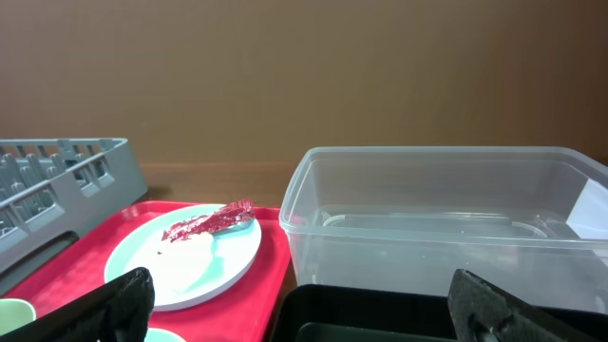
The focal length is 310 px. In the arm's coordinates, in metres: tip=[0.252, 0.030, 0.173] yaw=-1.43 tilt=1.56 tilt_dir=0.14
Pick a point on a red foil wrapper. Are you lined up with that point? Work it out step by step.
Red foil wrapper: at (237, 213)
Spot straight below the gripper: below the picture
Gap right in the picture ≈ -0.097 m
Gap up in the picture ≈ 0.278 m
Picture right, in the arm's axes = (cos(yaw), sin(yaw)) = (cos(-1.43), sin(-1.43)) = (0.140, -0.990)
Picture up, in the arm's axes = (-sin(yaw), cos(yaw)) = (0.990, 0.140)
Move = gap right · picture right + gap up · picture up = -0.097 · (0.140, -0.990) + 0.278 · (0.990, 0.140) = (0.262, 0.135) m
Goal = tip + move = (0.252, 0.030) + (0.262, 0.135) = (0.514, 0.165) m
Distance to move = √(0.262² + 0.135²) = 0.295 m
Lined up (within 0.02 m)? 0.295 ≥ 0.02, so no
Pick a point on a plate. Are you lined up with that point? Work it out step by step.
Plate: at (237, 240)
Spot straight below the gripper: below the picture
Gap right in the picture ≈ -0.096 m
Gap up in the picture ≈ 0.251 m
Picture right, in the arm's axes = (cos(yaw), sin(yaw)) = (cos(-1.43), sin(-1.43)) = (0.140, -0.990)
Picture up, in the arm's axes = (-sin(yaw), cos(yaw)) = (0.990, 0.140)
Move = gap right · picture right + gap up · picture up = -0.096 · (0.140, -0.990) + 0.251 · (0.990, 0.140) = (0.235, 0.130) m
Goal = tip + move = (0.252, 0.030) + (0.235, 0.130) = (0.487, 0.160) m
Distance to move = √(0.235² + 0.130²) = 0.269 m
Lined up (within 0.02 m)? 0.269 ≥ 0.02, so no
